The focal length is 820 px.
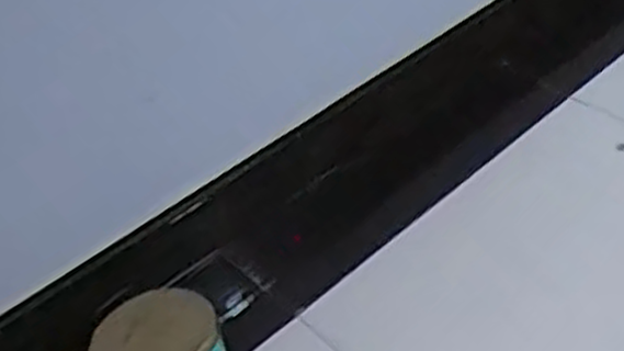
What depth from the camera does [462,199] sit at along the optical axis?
116.5 cm

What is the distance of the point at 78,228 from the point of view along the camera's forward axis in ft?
3.09

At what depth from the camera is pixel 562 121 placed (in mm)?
1273

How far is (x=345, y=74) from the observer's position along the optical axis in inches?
44.21

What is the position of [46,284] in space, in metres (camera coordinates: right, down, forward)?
(-0.293, 0.118, 0.970)

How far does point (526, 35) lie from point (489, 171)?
1.096 ft

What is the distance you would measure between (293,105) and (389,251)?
0.23m

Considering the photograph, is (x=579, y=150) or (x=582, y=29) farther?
(x=582, y=29)

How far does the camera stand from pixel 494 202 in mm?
1154

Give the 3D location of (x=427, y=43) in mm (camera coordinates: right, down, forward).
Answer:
(177, -203, 1240)

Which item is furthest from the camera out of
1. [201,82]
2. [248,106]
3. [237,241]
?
[237,241]

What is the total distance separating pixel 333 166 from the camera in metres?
1.18

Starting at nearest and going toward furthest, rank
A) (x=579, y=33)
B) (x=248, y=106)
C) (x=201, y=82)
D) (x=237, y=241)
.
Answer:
1. (x=201, y=82)
2. (x=248, y=106)
3. (x=237, y=241)
4. (x=579, y=33)

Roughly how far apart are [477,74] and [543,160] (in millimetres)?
199

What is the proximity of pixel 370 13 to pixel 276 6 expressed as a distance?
21.0 centimetres

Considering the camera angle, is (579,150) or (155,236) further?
(579,150)

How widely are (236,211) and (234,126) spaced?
15.1 centimetres

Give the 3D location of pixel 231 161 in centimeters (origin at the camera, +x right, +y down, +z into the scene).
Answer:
(-10.1, -1.9, 106.8)

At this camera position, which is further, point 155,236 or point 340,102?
point 340,102

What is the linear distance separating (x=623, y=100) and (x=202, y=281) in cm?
71.6

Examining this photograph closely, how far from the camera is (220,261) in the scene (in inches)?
44.39

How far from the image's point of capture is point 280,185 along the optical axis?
1133mm

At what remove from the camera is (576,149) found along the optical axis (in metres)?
1.23
